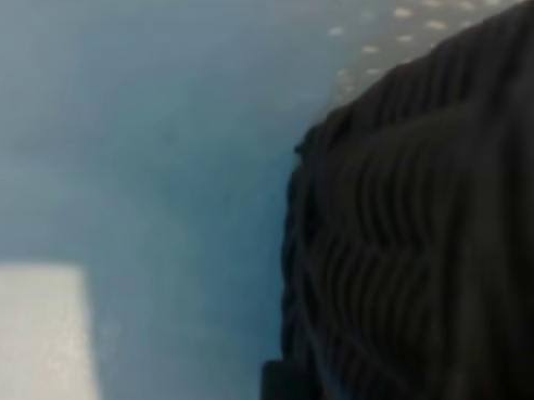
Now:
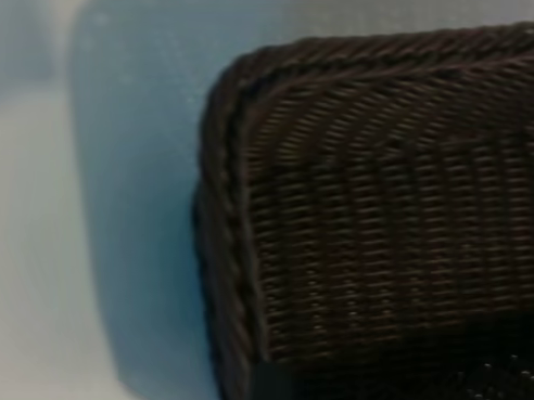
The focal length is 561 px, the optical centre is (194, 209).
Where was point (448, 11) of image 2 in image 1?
out of view
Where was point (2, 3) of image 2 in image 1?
out of view
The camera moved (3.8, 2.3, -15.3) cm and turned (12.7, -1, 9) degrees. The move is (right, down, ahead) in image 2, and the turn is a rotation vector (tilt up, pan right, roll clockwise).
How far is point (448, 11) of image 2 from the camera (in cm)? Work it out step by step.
Match in image 1: out of view, so can't triangulate
Estimated depth ≈ 37.4 cm
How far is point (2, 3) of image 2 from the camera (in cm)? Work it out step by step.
Match in image 1: out of view, so can't triangulate
Estimated depth ≈ 26.7 cm
